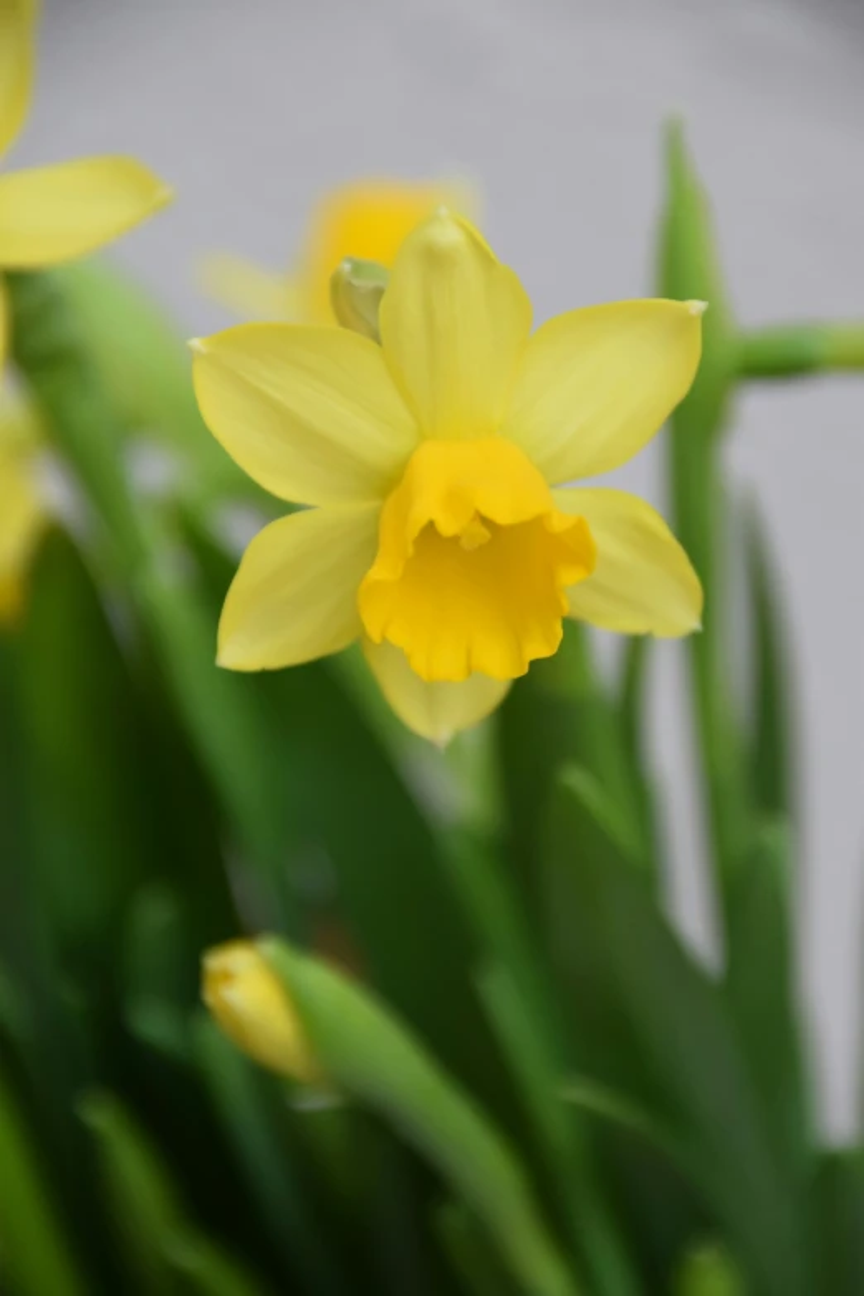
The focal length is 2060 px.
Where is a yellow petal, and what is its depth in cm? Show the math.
Location: (454, 328)
Edges: (442, 211), (464, 437)
Apparent size = √((464 − 442)² + (437 − 211)²) = 227 px
Real size ≈ 2.4 cm
Distance from the camera = focal length × real size / apparent size = 2060 × 2.4 / 227 = 21.8 cm
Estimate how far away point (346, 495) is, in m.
0.228
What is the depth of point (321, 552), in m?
0.225
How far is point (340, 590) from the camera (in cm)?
22.5
